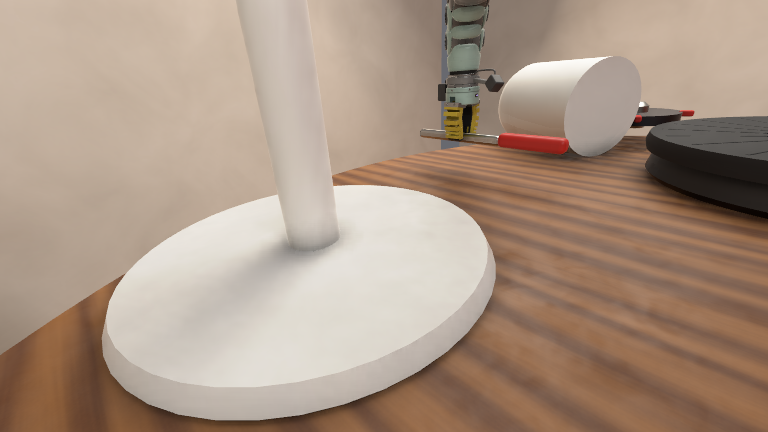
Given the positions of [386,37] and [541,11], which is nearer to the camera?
[386,37]

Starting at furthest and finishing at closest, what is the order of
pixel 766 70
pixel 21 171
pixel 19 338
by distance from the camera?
pixel 766 70
pixel 19 338
pixel 21 171

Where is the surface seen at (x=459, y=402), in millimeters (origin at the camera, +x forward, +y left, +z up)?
(220, -53, -131)

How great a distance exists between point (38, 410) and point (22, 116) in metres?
1.485

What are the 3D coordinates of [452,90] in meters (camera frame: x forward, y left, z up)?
(0.647, -0.142, 0.260)

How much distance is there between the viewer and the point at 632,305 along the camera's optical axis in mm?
295

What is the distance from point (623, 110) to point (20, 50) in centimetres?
191.8

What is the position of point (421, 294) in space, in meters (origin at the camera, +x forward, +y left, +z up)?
(0.295, -0.035, -0.074)

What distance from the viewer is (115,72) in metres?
1.292

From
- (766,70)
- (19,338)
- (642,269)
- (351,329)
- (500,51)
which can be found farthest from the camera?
(500,51)

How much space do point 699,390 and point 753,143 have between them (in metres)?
0.499

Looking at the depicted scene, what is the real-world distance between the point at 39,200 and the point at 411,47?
2377mm

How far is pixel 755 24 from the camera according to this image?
1.806 meters

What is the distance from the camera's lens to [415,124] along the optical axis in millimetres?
2733

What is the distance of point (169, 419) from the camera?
0.733ft

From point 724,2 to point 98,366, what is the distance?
310.3 cm

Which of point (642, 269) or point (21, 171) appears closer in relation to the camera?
point (642, 269)

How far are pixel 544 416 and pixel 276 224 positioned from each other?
0.391 m

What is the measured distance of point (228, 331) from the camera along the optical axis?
0.879ft

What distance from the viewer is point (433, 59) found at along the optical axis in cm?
270.0

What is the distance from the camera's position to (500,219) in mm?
482

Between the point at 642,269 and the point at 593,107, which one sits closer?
the point at 642,269

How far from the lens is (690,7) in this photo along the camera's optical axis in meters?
1.954
